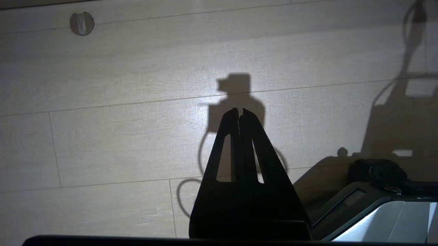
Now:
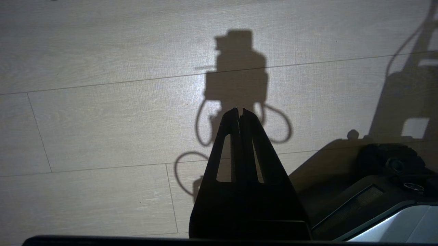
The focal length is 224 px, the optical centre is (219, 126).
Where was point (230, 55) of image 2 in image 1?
[230, 81]
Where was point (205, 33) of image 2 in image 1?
[208, 62]
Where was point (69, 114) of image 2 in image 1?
[84, 132]
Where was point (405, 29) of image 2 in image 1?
[378, 60]
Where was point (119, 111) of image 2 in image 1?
[129, 129]
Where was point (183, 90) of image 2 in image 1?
[188, 111]
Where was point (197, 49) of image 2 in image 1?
[201, 76]
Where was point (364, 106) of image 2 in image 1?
[350, 126]
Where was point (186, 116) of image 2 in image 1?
[189, 134]
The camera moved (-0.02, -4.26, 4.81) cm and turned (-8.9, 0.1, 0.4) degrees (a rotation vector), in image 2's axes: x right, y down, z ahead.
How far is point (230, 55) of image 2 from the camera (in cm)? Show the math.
Match in image 1: (230, 81)
Lens distortion: small
Without the rotation = (230, 81) rotated by (8.9, -0.1, -0.4) degrees = (230, 43)
Shift in y = 43 - 55 = -12 px
Pixels from centre = 43 - 126 = -83 px
Depth = (focal length × move down - pixels from centre × move ahead) / shift = (224 × (-4.26) - (-83) × 4.81) / (-12) = (-954.24 - (-399.23)) / (-12) = -555.01 / (-12) = 46.3 cm
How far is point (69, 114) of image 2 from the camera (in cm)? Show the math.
Match in image 1: (84, 132)
Lens distortion: small
Without the rotation = (84, 132) rotated by (8.9, -0.1, -0.4) degrees = (82, 98)
Shift in y = 98 - 114 = -16 px
Pixels from centre = 98 - 126 = -28 px
Depth = (focal length × move down - pixels from centre × move ahead) / shift = (224 × (-4.26) - (-28) × 4.81) / (-16) = (-954.24 - (-134.68)) / (-16) = -819.56 / (-16) = 51.2 cm
